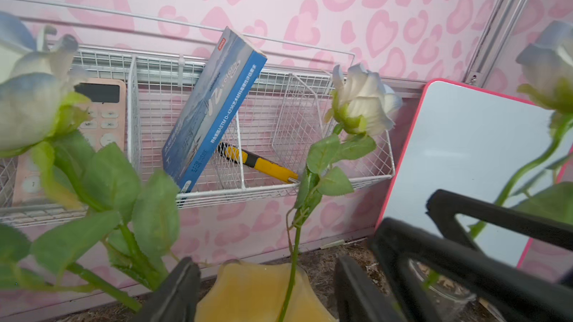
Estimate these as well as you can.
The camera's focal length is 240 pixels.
fingertip distance (the yellow vase): 189 mm
the calculator left/right of gripper: left
the calculator distance to camera: 257 mm
